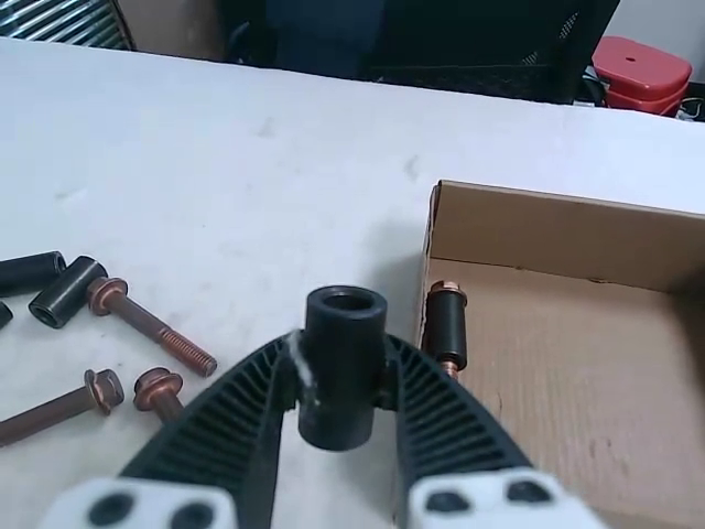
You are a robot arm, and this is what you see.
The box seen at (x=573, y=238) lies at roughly 29.7 cm from the camera.
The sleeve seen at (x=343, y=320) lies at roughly 11.6 cm from the camera.
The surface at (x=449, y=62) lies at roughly 75.1 cm from the camera.
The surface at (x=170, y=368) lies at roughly 26.0 cm from the camera.
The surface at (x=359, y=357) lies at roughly 11.9 cm from the camera.
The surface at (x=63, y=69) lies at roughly 48.5 cm from the camera.
